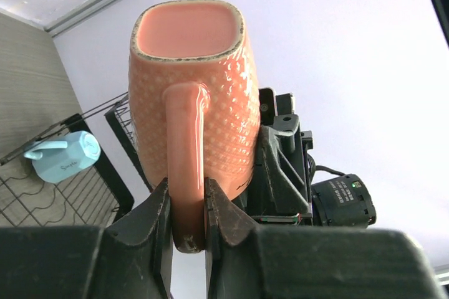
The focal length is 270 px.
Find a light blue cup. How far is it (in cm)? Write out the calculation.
Position in the image: (62, 156)
Endpoints: (34, 168), (95, 139)
Size in pixels = sqrt((95 - 34)^2 + (168 - 139)^2) = 68 px
Real size ≈ 12.4 cm
Distance from the camera = focal length * real size / size in pixels = 270 * 12.4 / 68 = 49.2 cm
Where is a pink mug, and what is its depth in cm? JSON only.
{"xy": [194, 104], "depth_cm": 10.5}
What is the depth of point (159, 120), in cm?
11.9
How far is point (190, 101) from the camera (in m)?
0.105
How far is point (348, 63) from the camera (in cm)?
67.7
